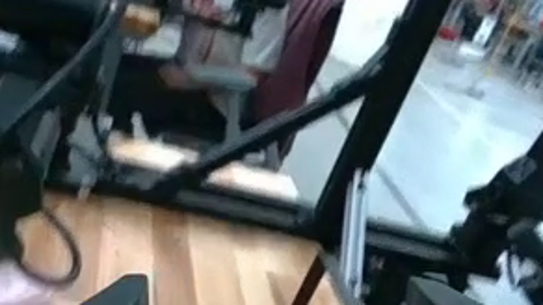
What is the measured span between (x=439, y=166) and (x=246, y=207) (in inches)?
122.18

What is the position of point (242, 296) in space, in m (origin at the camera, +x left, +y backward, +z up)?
(0.031, -0.631, -0.154)

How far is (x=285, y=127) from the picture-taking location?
72.0 centimetres

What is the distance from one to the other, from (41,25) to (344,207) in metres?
0.47

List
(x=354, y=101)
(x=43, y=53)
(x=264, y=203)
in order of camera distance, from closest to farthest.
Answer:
(x=43, y=53) → (x=354, y=101) → (x=264, y=203)

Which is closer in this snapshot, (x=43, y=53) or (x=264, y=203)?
(x=43, y=53)

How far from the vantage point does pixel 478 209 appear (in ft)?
2.86

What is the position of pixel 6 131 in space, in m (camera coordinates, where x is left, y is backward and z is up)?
(0.173, -0.385, 0.014)

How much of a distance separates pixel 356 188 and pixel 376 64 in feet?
0.51

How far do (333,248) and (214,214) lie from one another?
163mm

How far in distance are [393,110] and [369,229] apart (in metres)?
0.21

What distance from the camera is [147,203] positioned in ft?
2.42

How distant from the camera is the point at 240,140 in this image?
2.374ft

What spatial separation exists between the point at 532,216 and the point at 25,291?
0.66 meters

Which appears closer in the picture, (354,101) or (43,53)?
(43,53)

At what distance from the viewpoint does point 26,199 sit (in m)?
0.41

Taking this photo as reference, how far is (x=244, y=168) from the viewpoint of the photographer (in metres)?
0.91

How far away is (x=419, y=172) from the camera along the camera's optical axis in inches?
139.41

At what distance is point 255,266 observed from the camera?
69.6 cm

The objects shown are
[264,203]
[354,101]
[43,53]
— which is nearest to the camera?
[43,53]

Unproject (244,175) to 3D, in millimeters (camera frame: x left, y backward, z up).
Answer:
(41, -888, -35)

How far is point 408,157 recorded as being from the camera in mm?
3702
